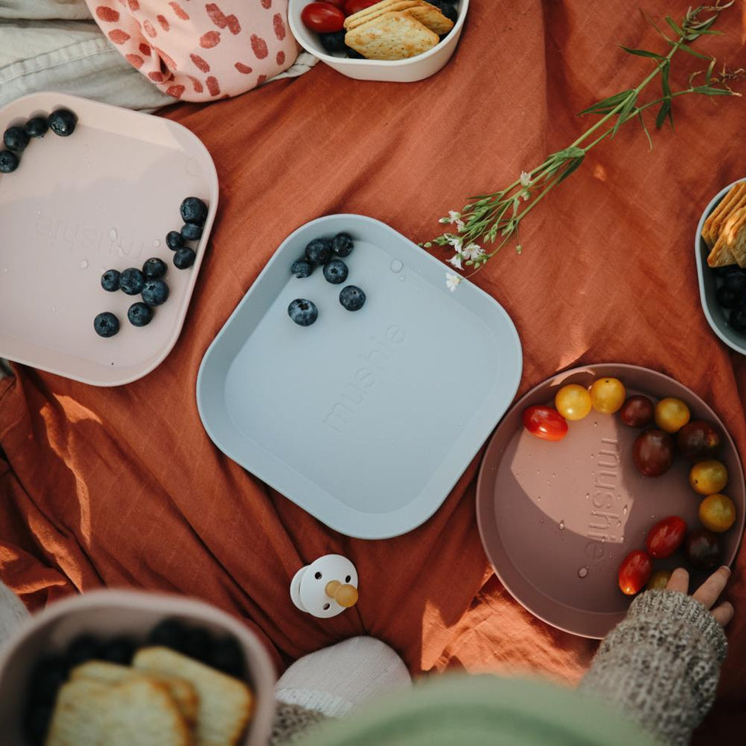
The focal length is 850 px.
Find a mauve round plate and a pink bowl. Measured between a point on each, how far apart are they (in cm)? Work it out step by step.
Mauve round plate: pixel (586, 502), depth ≈ 65.8 cm
Pink bowl: pixel (101, 627), depth ≈ 35.1 cm
Gap across the image ≈ 23.7 cm
Depth gap = 65.8 - 35.1 = 30.7 cm
Total distance = √(gap across the image² + depth gap²) = √(23.7² + 30.7²) = 38.8 cm
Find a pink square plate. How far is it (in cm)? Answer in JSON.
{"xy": [73, 238], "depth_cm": 69.3}
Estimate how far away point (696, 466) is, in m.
0.646
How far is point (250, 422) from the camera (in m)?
0.678
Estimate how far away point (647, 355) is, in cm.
67.9
